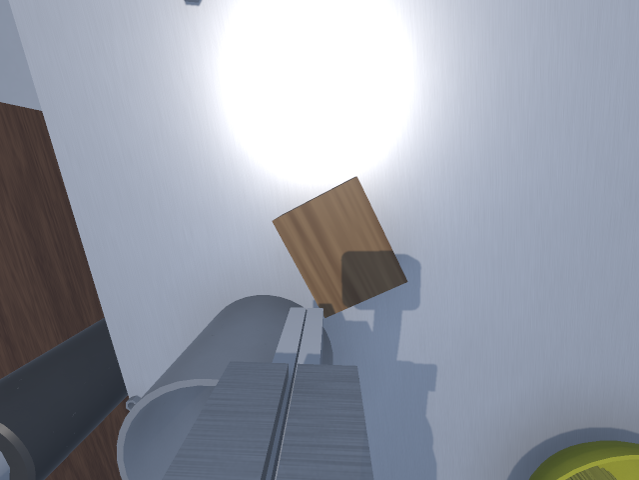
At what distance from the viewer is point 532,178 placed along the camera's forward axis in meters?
0.16

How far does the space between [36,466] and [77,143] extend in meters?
0.24

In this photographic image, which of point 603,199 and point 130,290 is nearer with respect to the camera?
point 603,199

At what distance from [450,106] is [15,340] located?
0.64 m

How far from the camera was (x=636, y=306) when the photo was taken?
0.573 feet

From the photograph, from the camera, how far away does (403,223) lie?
0.575ft

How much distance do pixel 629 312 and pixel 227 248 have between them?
0.25 meters

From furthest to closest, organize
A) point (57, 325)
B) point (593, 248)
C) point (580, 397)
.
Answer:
point (57, 325) > point (580, 397) > point (593, 248)

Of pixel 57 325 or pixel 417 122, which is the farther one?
pixel 57 325

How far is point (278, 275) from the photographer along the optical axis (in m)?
0.19

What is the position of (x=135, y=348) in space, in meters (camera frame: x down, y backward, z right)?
(0.078, -0.210, -0.132)

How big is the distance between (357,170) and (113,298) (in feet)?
0.61

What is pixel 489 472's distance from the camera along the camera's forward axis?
20.8cm

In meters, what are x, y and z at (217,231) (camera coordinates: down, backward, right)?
(-0.005, -0.186, -0.065)

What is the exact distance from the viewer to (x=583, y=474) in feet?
0.63

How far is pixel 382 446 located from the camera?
0.21m

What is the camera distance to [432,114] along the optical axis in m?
0.16
